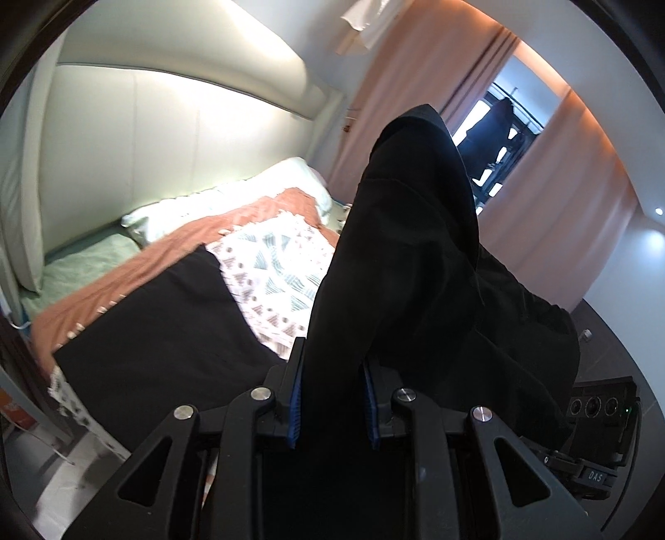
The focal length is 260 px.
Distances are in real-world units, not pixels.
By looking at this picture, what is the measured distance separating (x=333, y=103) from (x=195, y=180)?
3.753 feet

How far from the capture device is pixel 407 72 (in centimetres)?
114.8

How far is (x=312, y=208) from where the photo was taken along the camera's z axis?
108.8 cm

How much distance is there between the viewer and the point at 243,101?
2.166 feet

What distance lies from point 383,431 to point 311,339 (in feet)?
0.154

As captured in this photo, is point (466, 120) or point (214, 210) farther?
point (466, 120)

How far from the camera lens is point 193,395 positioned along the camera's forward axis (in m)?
0.258

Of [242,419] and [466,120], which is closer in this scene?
[242,419]

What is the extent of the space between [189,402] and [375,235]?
28.5cm

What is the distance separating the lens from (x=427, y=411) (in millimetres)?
67

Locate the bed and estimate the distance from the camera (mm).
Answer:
(274, 266), 684 mm

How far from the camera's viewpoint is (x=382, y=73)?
1.203 m

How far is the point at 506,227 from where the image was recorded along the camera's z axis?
1.472 metres

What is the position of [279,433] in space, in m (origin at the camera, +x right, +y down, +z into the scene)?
(-0.015, 0.044, 0.064)

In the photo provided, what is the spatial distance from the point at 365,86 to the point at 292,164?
79.5 cm

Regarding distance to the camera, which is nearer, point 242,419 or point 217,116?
point 242,419

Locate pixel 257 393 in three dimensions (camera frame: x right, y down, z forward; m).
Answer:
(-0.024, 0.037, 0.076)

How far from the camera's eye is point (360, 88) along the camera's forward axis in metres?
1.309
